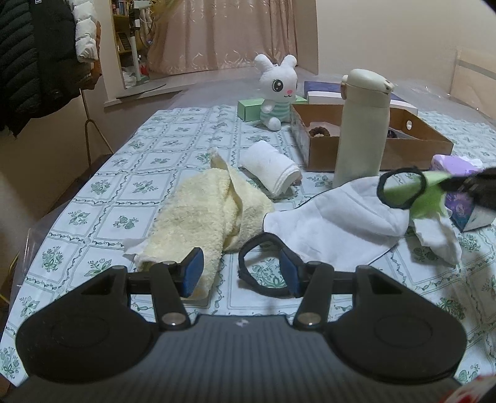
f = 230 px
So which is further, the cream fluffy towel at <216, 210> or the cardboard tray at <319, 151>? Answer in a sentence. Ranking the cream fluffy towel at <216, 210> and the cardboard tray at <319, 151> by depth, the farther comes out as the cardboard tray.
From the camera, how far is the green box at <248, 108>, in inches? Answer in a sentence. The distance between the lens and the green box at <248, 108> is 23.0 in.
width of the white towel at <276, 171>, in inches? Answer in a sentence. The true width of the white towel at <276, 171> is 2.0 in.
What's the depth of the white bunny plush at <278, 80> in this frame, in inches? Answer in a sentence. The camera sees the white bunny plush at <278, 80> at a depth of 18.6 in.
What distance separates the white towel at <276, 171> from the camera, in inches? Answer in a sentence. The depth of the white towel at <276, 171> is 12.4 in.
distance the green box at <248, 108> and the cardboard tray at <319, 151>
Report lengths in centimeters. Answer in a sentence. The green box at <248, 108> and the cardboard tray at <319, 151> are 30.2 cm apart.
